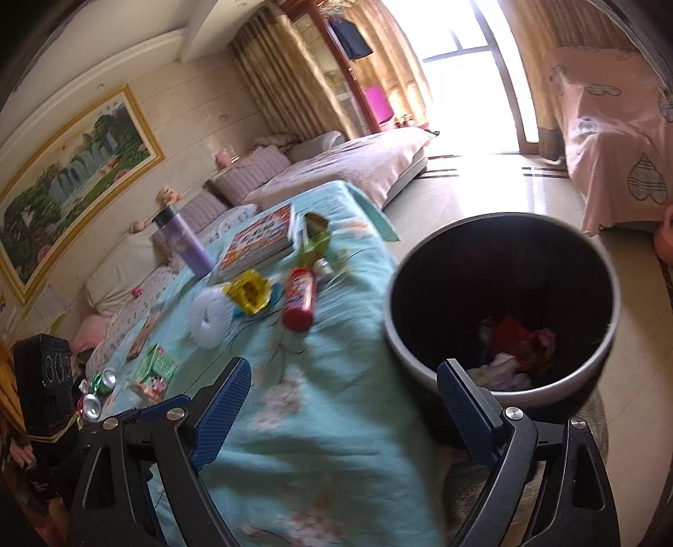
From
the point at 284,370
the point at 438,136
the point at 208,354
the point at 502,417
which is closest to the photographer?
the point at 502,417

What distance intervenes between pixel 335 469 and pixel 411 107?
3372 millimetres

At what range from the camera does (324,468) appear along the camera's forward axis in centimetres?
13.2

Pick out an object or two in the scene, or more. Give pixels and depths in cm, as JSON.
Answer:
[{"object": "red tube", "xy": [300, 299], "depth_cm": 24.8}, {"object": "picture book", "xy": [259, 242], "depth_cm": 43.4}, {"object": "purple bottle", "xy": [185, 242], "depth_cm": 48.7}, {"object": "yellow wrapper", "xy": [248, 291], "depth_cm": 28.3}, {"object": "white netted puff", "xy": [209, 314], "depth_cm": 28.6}, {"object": "green packet", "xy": [313, 248], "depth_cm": 31.5}]

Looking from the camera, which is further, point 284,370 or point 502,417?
point 284,370

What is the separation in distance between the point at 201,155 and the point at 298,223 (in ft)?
7.211

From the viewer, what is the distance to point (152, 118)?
4.866 ft

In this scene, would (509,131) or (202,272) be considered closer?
(202,272)

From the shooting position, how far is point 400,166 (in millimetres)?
1369

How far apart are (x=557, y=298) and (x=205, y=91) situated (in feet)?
9.741

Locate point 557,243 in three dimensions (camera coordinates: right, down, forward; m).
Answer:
(0.199, -0.041, 0.173)

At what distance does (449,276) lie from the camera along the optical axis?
247 mm

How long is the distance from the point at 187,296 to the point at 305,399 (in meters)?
0.446

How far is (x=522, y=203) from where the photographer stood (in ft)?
3.163

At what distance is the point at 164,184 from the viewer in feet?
5.740

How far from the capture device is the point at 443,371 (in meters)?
0.100

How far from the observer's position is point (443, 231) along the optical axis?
9.08 inches

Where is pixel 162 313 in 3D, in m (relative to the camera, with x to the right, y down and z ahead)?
(-0.401, 0.057, 0.483)
